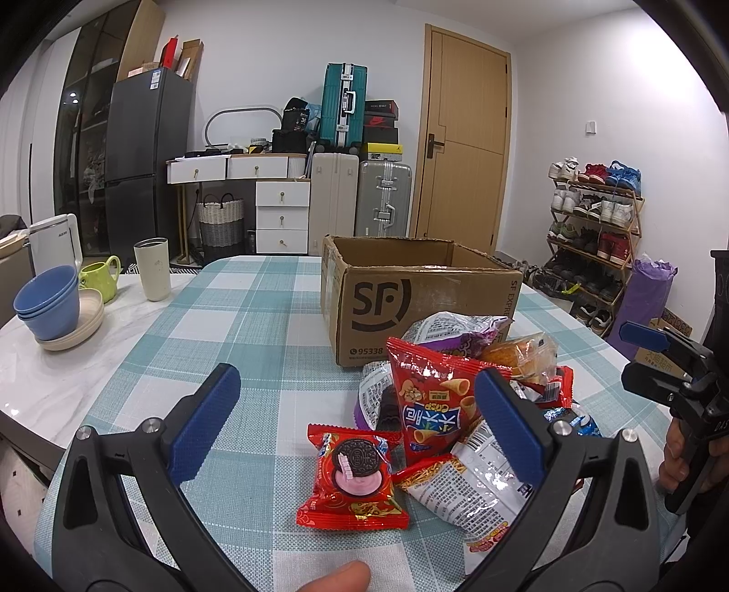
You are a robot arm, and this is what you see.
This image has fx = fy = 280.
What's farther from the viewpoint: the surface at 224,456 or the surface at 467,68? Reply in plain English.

The surface at 467,68, I'd say.

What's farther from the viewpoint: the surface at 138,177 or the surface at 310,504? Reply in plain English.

The surface at 138,177, I'd say.

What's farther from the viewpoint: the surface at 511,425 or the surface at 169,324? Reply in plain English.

The surface at 169,324, I'd say.

